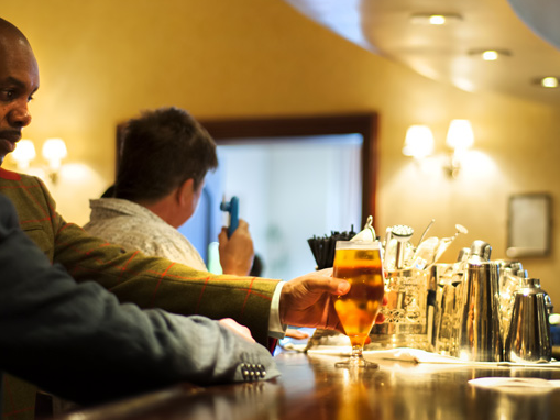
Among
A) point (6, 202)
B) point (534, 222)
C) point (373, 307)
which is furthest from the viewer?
point (534, 222)

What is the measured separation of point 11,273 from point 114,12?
23.6ft

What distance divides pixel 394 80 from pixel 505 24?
2.49 m

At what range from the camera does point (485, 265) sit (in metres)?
1.88

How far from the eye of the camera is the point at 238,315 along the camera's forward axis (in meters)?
1.61

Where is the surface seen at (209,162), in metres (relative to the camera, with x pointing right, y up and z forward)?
(-0.21, 0.14, 2.79)

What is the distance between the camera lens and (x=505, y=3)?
4186mm

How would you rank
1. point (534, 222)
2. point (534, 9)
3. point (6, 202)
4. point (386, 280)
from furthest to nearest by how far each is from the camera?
1. point (534, 222)
2. point (534, 9)
3. point (386, 280)
4. point (6, 202)

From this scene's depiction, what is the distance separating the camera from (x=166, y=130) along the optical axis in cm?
273

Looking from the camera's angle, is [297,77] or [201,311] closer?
[201,311]

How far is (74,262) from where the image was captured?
184cm

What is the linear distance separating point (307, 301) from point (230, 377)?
1.21 ft

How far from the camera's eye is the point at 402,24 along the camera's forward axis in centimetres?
478

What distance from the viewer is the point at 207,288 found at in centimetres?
162

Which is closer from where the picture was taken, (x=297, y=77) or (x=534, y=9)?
(x=534, y=9)

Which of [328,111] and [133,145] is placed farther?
[328,111]

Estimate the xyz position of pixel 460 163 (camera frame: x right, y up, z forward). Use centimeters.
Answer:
(132, 34, 685)

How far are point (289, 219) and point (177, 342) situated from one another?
36.3 ft

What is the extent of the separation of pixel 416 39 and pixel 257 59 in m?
2.50

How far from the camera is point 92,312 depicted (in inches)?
41.7

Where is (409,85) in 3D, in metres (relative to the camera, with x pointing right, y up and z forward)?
(0.97, 0.93, 6.97)

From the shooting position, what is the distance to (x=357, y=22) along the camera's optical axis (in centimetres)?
484

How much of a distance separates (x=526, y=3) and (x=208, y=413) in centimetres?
392
